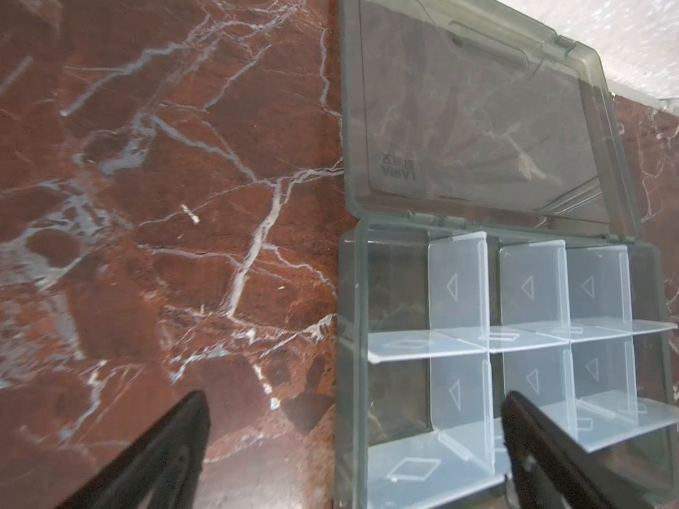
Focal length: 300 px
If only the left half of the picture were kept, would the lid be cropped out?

Yes.

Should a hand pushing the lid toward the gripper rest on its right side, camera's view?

Yes.

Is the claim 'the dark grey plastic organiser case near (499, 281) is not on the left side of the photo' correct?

Yes.

